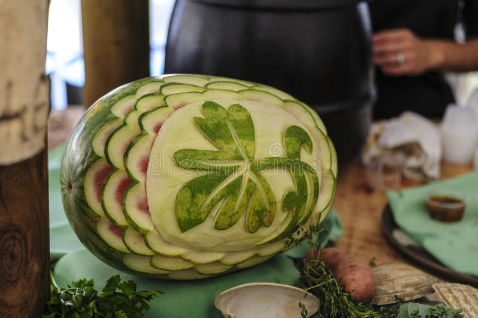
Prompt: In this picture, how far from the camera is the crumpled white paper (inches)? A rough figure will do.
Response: 64 in.

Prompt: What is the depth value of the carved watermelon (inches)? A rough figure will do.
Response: 38 in from the camera.

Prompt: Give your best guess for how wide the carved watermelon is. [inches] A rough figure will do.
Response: 10 in, roughly.

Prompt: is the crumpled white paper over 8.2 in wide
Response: No

